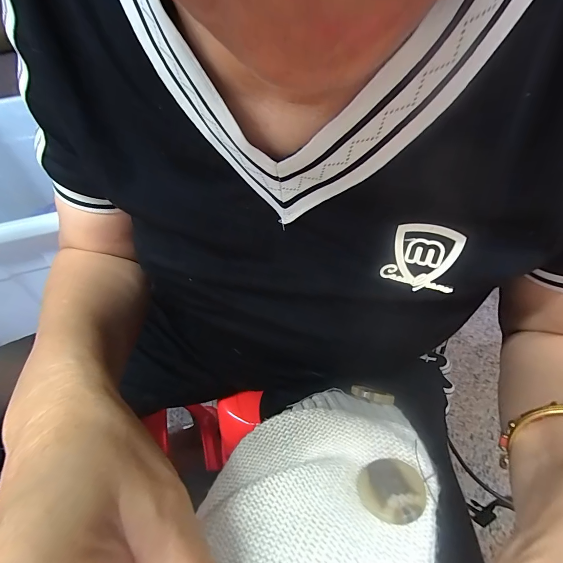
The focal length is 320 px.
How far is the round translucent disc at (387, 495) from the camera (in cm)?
13.6
